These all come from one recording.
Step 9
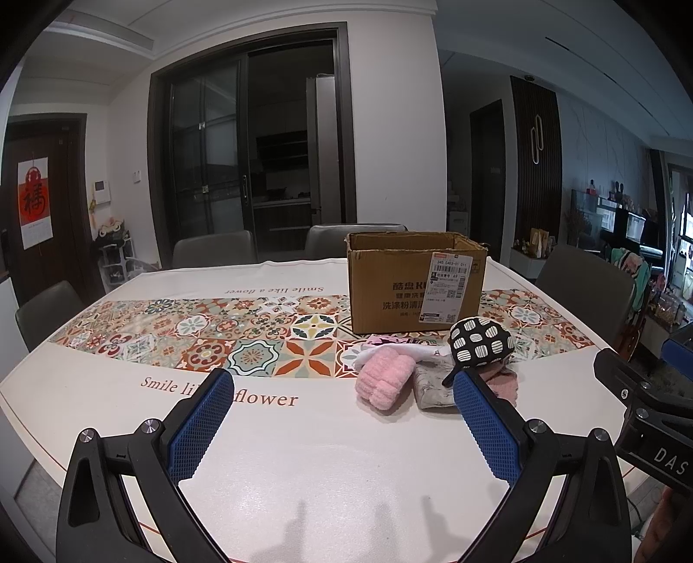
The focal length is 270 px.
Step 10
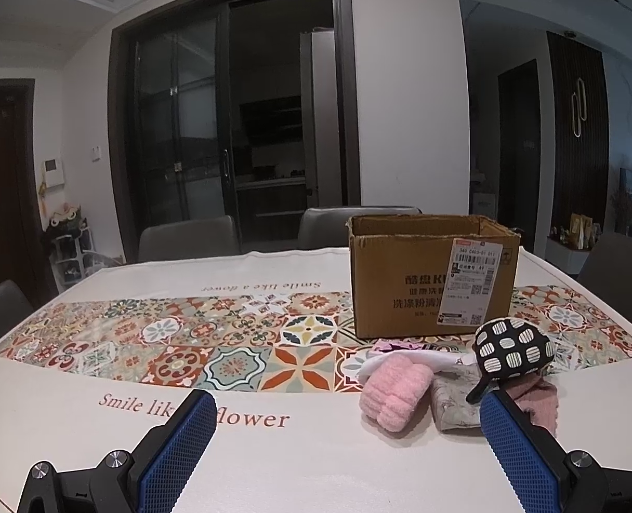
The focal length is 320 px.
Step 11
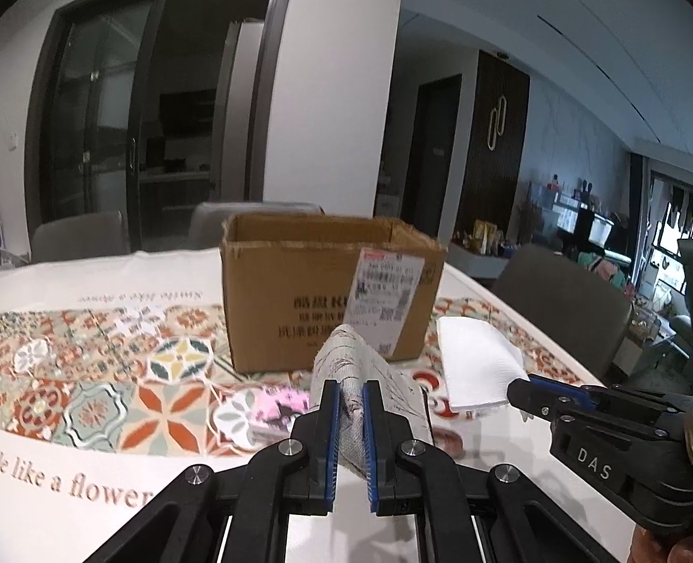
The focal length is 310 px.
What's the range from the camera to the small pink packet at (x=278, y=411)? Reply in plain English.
Its depth is about 9.6in.

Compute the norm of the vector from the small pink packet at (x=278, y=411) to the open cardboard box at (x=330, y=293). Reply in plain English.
Roughly 5.0in.

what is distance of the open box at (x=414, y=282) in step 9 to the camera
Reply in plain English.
That's 16.5in.

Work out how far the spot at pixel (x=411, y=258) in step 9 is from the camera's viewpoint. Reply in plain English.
Maybe 15.9in.

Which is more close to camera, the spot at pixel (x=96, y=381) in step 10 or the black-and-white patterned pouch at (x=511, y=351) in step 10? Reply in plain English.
It's the black-and-white patterned pouch at (x=511, y=351) in step 10.

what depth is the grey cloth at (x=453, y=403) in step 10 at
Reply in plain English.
Estimated at 10.3in.

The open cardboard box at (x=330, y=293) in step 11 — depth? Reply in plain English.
That's 12.0in.

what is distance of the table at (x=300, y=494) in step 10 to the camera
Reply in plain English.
It's about 8.5in away.

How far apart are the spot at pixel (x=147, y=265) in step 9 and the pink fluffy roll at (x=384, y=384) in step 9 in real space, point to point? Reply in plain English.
Straight line: 86.0in.

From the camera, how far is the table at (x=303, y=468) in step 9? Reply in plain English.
Close to 9.1in.

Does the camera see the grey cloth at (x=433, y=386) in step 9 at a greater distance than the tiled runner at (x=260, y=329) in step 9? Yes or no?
No.

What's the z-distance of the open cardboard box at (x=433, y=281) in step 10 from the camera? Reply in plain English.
Its depth is about 15.8in.

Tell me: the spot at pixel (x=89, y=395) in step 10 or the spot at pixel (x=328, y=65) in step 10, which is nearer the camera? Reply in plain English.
The closer one is the spot at pixel (x=89, y=395) in step 10.

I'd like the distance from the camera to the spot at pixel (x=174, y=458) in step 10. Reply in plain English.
Looks like 2.8in.

